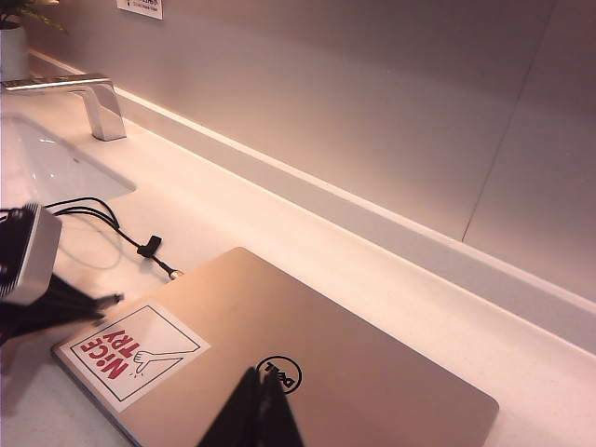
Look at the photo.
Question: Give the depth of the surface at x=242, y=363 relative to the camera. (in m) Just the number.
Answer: 0.371

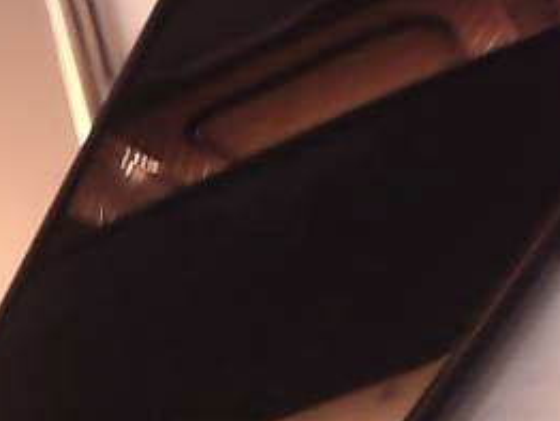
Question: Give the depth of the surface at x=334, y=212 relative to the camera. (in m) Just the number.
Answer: 0.150

